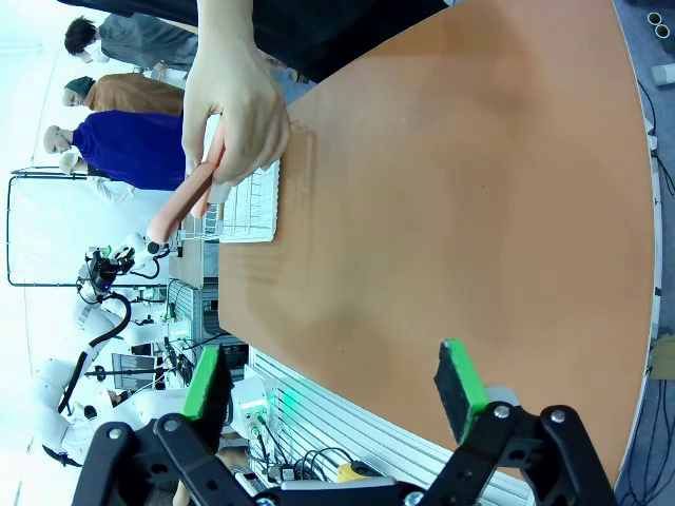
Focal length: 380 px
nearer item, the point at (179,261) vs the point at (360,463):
the point at (360,463)
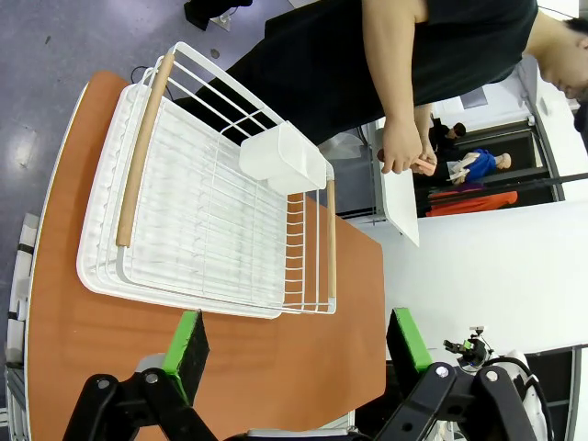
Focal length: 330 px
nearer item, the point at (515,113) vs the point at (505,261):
the point at (505,261)
